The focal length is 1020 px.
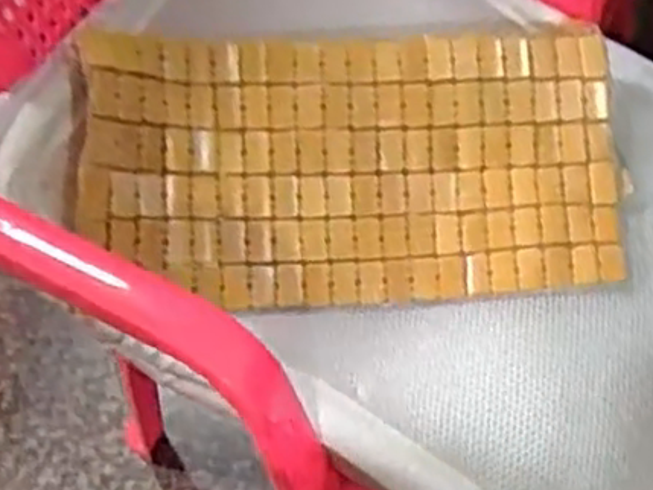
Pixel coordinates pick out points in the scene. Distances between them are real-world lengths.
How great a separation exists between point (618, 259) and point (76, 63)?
1.239 ft

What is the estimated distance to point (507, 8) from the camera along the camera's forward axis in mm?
798

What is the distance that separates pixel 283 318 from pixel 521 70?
0.800 ft

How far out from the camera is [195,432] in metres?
1.04

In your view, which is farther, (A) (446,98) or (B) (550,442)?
(A) (446,98)

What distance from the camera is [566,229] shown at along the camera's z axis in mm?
697

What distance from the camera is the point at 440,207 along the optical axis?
2.359 ft

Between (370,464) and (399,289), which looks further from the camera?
(399,289)

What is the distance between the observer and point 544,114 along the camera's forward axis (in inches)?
28.55

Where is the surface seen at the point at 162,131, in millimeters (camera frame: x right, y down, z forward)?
(-106, -74, 685)

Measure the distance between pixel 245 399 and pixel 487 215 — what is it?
0.25 m

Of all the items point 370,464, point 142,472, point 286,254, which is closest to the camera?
point 370,464

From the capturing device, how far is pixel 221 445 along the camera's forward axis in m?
1.02

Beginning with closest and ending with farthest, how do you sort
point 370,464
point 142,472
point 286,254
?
point 370,464, point 286,254, point 142,472

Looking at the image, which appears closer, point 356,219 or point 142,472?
point 356,219

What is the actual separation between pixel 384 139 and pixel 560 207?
13.4 cm

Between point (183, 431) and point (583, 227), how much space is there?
51.4 centimetres

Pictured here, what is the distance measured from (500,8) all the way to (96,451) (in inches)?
23.56

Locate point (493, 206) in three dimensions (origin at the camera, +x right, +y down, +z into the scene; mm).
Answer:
(118, -28, 712)

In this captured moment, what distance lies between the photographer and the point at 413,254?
71.4 centimetres

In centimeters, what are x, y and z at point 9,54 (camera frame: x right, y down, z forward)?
(-20.2, -12.2, 68.4)

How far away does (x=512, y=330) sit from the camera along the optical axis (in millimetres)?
676

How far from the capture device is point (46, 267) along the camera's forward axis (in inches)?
22.19
